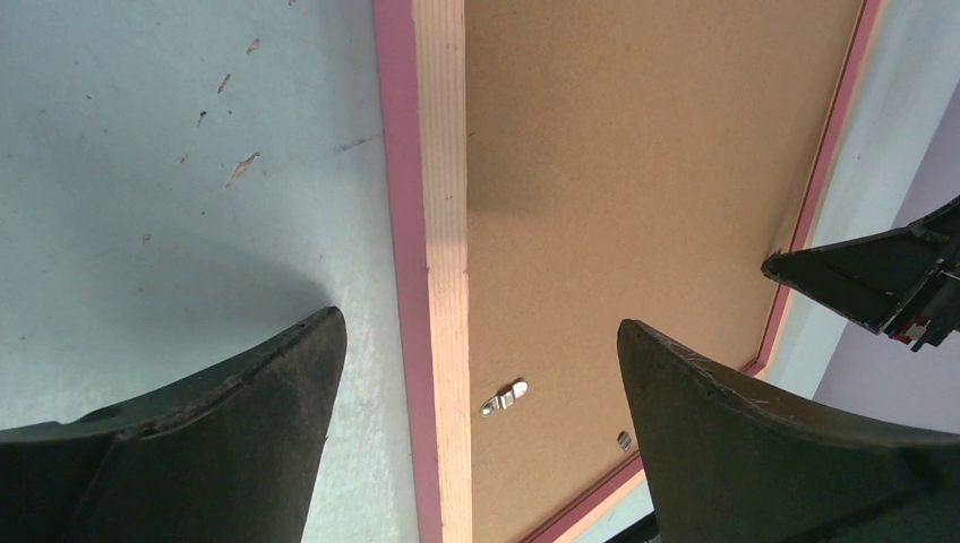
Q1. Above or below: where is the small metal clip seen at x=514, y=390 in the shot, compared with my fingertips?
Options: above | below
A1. below

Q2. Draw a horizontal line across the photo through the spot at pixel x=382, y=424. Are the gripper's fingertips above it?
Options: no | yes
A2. yes

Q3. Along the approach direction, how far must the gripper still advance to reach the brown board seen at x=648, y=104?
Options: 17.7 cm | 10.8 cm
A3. 10.8 cm

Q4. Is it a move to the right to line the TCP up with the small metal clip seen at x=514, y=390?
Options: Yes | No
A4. Yes

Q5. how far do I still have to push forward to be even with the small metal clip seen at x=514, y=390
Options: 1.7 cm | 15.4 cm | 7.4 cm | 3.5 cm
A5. 1.7 cm

